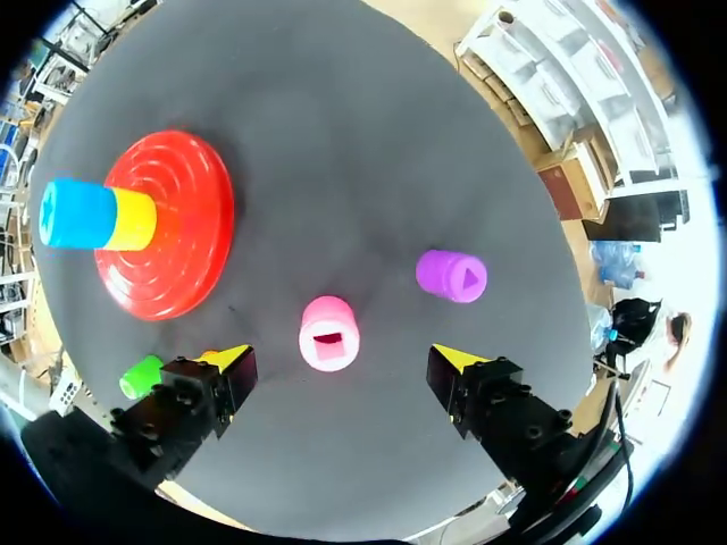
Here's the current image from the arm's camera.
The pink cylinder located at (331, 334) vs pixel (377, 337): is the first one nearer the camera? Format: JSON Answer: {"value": true}
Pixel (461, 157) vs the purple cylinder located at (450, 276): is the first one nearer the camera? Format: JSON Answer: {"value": false}
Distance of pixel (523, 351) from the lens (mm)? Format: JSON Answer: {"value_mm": 210}
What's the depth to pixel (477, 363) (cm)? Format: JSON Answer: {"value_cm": 7.8}
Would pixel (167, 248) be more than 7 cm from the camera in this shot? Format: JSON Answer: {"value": true}
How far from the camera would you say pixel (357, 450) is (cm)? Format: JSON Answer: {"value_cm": 20.0}
